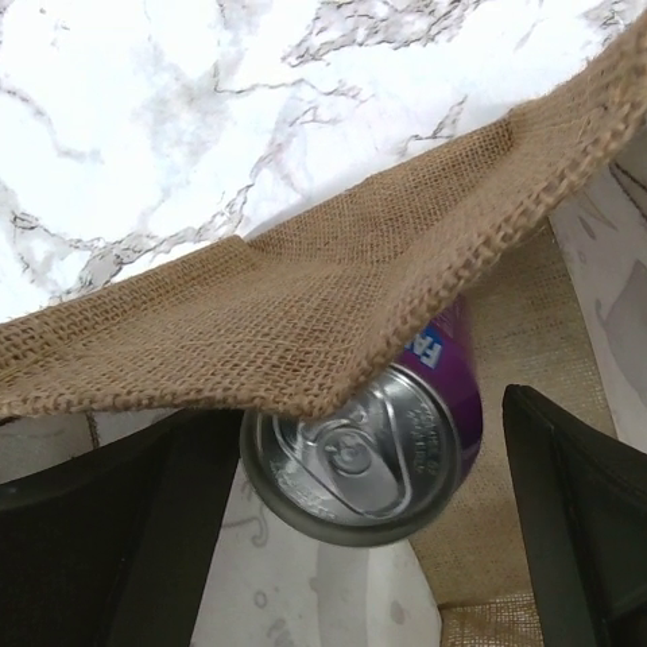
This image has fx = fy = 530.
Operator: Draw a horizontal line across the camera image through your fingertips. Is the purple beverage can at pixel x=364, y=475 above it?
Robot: No.
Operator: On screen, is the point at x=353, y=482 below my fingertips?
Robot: Yes.
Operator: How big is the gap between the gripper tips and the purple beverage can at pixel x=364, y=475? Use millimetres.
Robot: From the end effector fingertips to the purple beverage can at pixel x=364, y=475 it is 34 millimetres.
